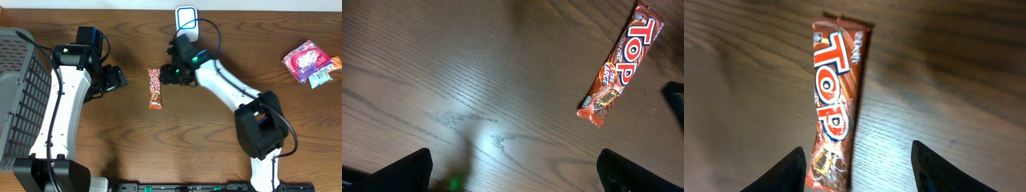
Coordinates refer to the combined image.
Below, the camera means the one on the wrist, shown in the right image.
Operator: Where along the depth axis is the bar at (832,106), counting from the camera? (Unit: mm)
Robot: 146 millimeters
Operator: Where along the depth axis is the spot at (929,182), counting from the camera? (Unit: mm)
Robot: 77 millimeters
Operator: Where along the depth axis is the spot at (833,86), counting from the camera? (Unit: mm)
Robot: 142 millimeters
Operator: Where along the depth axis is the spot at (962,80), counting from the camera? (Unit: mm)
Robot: 124 millimeters
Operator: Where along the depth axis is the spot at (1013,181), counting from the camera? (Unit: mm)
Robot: 122 millimeters
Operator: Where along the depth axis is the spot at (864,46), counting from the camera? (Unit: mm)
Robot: 147 millimeters
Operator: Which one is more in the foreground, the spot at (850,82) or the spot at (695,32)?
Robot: The spot at (850,82)
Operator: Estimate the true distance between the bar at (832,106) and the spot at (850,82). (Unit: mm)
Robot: 26 millimeters
